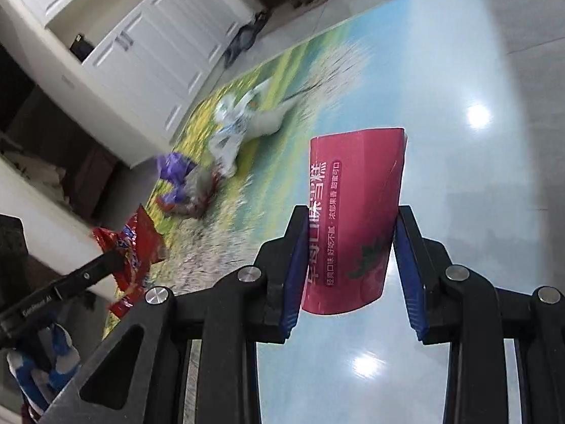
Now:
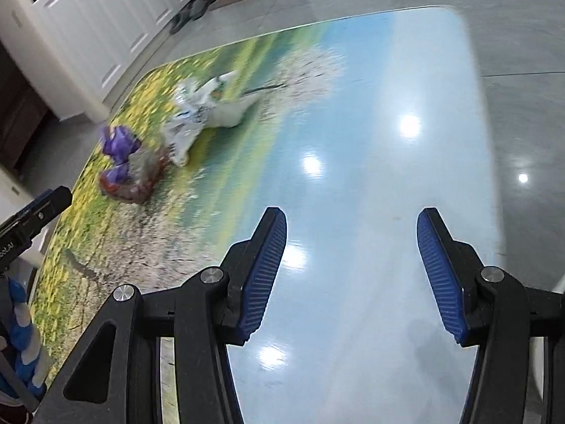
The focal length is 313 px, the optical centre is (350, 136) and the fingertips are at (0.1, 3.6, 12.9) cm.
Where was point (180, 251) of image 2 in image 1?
[232, 254]
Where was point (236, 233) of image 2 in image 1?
[280, 229]
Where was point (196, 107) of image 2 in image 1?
[235, 119]
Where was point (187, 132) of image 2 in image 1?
[231, 144]
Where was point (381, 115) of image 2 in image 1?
[408, 94]
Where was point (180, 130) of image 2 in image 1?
[225, 144]
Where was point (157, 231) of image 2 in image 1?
[212, 240]
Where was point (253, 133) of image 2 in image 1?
[292, 135]
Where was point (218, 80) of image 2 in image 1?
[253, 91]
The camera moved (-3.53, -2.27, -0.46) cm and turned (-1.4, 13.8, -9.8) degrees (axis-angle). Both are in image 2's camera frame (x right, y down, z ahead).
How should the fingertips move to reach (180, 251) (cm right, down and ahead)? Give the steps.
Match in image 1: (232, 254)
Lens distortion: too large to triangulate
Depth by eye ≈ 23.3 cm
Right of the camera ≈ -15.0 cm
Down from the camera ≈ 10.2 cm
From the fingertips = (right, down, depth) - fingertips = (-15.0, 10.2, 23.3) - (0.1, 3.6, 12.9) = (-15.1, 6.6, 10.4) cm
If I closed now, would that point be between the fingertips? no
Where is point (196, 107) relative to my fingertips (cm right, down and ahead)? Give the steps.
Match in image 1: (235, 119)
Lens distortion: too large to triangulate
Depth by eye ≈ 27.7 cm
Right of the camera ≈ -15.0 cm
Down from the camera ≈ -2.8 cm
From the fingertips = (right, down, depth) - fingertips = (-15.0, -2.8, 27.7) - (0.1, 3.6, 12.9) = (-15.1, -6.4, 14.8) cm
If I closed now, would that point be between the fingertips? no
